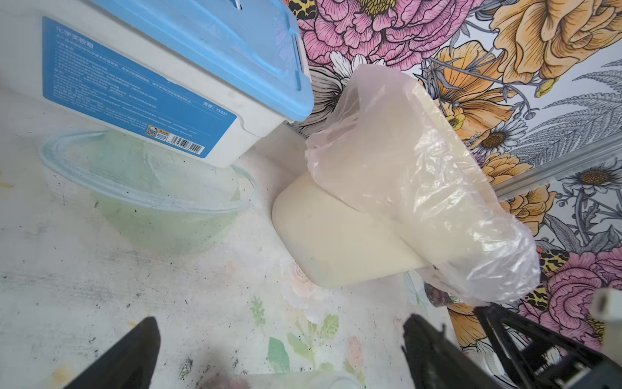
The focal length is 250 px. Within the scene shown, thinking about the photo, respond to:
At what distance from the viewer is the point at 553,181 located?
31.30 inches

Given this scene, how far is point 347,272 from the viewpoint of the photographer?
0.376 m

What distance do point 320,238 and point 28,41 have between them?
0.362 meters

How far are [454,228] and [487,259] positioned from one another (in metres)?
0.041

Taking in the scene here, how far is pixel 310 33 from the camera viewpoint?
0.476 metres

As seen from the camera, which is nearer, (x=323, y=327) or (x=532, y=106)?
(x=323, y=327)

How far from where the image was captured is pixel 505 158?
780 mm

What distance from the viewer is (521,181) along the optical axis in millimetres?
832

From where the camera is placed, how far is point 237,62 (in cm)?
22.9

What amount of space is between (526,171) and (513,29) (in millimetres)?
469

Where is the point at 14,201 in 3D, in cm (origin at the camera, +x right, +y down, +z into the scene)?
(-27.2, 0.6, 20.1)

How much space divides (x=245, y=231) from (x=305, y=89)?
20.9 centimetres

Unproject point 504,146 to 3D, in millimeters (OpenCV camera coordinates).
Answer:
(527, -125, 745)

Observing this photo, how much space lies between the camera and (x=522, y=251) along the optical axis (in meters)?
0.272

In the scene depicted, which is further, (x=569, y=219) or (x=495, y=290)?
(x=569, y=219)

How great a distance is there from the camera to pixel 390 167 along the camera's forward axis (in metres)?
0.264

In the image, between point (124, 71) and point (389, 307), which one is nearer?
point (124, 71)

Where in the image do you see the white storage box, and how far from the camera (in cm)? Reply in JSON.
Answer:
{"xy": [257, 125], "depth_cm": 30.9}

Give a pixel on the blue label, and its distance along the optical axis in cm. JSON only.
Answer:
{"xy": [138, 87], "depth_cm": 24.0}
